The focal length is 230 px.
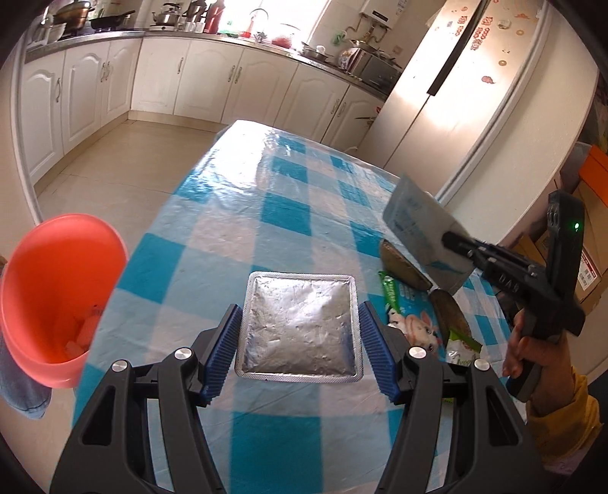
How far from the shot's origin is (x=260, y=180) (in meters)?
0.28

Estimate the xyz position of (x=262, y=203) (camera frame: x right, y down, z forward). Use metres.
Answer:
(-0.042, -0.048, 0.249)

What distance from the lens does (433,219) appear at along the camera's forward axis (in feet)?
0.72

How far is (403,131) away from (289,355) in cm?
123.0

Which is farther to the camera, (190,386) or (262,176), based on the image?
(262,176)

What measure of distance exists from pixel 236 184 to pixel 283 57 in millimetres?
1575

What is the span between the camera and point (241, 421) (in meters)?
0.10

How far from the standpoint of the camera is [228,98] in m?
1.40

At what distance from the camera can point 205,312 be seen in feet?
0.47

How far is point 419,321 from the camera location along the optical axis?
20.0cm

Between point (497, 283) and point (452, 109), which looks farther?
point (452, 109)

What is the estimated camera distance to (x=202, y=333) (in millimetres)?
87

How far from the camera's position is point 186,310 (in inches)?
5.38

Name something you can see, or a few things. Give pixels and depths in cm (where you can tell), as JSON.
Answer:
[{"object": "square foil tray", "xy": [300, 330], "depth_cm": 11.2}, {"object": "packet", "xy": [414, 224], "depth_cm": 24.1}, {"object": "checked tablecloth", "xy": [265, 212], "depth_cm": 24.1}, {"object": "orange bin", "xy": [57, 288]}]

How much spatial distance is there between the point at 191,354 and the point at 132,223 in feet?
3.34

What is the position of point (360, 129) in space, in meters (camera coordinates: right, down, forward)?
(0.483, -0.960, 1.677)

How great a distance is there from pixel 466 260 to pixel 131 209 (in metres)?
1.17

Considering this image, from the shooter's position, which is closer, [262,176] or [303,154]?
[262,176]
